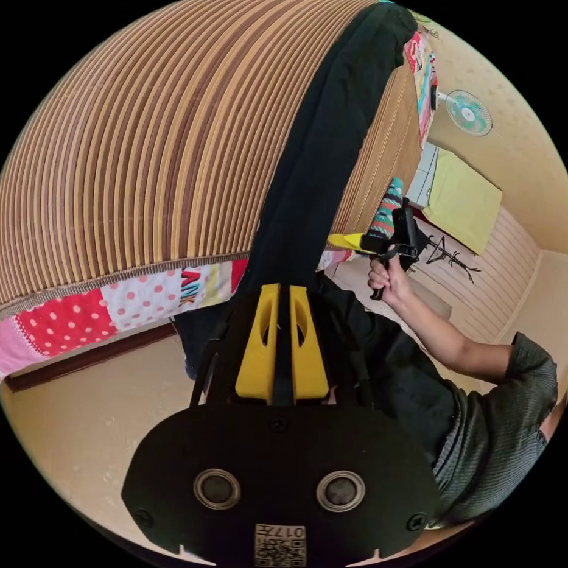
Between pixel column 418, row 187 and pixel column 300, row 143, what's the distance, in meters?
Answer: ~2.067 metres
What is the Euclidean distance between pixel column 438, row 262 and pixel column 316, row 391, in meters?
Answer: ~2.693 metres
hey which is further back, pixel column 316, row 391 or pixel column 300, row 143
Answer: pixel column 300, row 143
Is pixel column 438, row 262 further away from the camera than pixel column 418, row 187? True or false?
Answer: true
Pixel column 279, row 185 is how far from the camera, in meters?
Answer: ~0.291 metres
